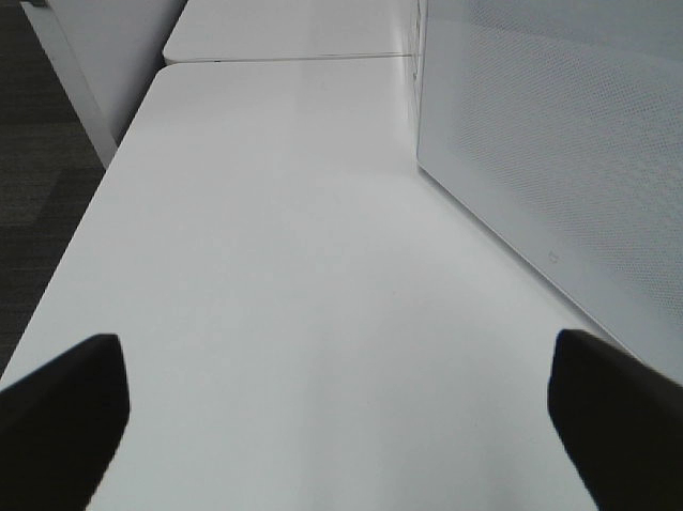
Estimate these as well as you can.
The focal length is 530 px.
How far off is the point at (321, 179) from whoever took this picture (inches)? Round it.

22 inches

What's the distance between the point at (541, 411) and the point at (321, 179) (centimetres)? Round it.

30 centimetres

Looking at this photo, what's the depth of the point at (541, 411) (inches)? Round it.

15 inches

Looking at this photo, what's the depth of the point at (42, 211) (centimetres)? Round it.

174 centimetres

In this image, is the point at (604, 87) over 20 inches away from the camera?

No

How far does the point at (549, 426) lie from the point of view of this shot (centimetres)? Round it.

37 centimetres

